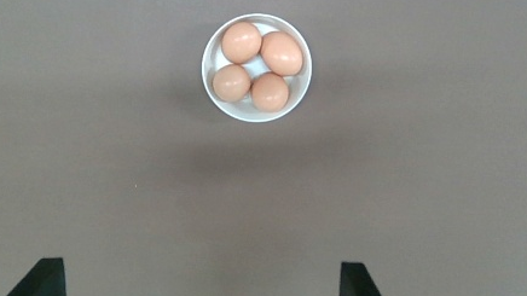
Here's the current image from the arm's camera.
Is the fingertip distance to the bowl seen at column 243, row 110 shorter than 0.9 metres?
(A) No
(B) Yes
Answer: B
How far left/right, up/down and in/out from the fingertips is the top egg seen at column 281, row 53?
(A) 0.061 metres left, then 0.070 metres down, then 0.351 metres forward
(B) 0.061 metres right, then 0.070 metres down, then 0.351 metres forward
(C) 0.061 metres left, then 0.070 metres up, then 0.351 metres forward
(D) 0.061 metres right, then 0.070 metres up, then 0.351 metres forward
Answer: D
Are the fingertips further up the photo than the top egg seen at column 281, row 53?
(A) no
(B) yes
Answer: A
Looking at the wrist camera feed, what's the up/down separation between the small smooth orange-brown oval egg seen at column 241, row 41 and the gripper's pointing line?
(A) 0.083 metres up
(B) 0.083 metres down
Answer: A
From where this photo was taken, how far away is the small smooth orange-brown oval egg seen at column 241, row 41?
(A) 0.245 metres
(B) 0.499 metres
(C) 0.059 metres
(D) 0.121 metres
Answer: B
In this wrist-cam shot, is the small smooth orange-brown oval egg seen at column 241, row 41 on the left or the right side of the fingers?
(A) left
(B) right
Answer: B
